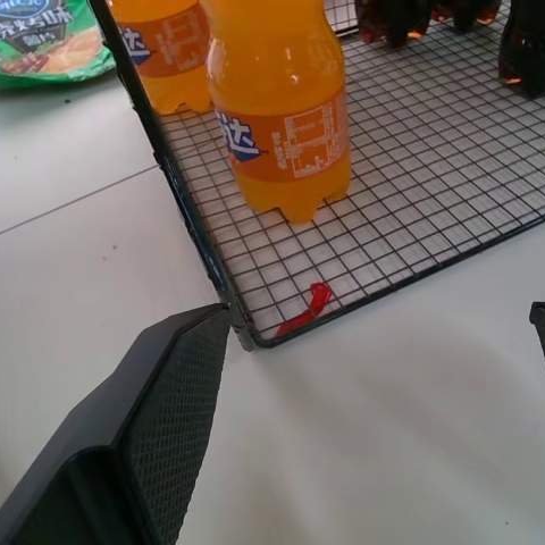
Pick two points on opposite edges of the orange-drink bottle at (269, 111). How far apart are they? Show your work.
Physical size ≈ 5.9 cm
Endpoints: (217, 114), (346, 107)
Apparent size = sqrt((346 - 217)^2 + (114 - 107)^2) = 129 px
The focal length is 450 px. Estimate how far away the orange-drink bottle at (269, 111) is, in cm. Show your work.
Distance = focal length * physical size / apparent size = 450 * 5.9 / 129 = 20.6 cm
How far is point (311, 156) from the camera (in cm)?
21.0
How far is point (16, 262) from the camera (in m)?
0.241
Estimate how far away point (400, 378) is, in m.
0.176
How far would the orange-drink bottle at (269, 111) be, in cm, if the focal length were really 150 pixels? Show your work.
Distance = focal length * physical size / apparent size = 150 * 5.9 / 129 = 6.9 cm
